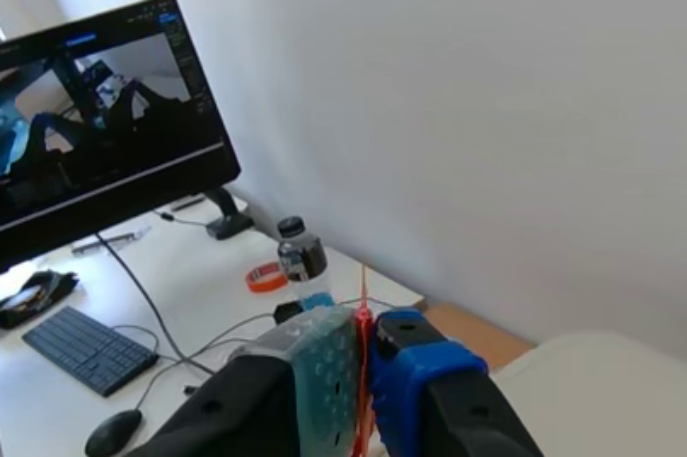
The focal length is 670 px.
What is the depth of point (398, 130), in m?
1.03
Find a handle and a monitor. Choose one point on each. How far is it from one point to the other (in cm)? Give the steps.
Handle: pixel (363, 358), depth ~ 12.8 cm
Monitor: pixel (53, 91), depth ~ 119.0 cm
Gap in the image plane ~ 78.8 cm
Depth gap = 119.0 - 12.8 = 106.2 cm
Distance = sqrt(gap in the image plane**2 + depth gap**2) = sqrt(78.8**2 + 106.2**2) = 132.2 cm
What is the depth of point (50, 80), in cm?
118.2
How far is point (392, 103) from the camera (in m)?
1.00
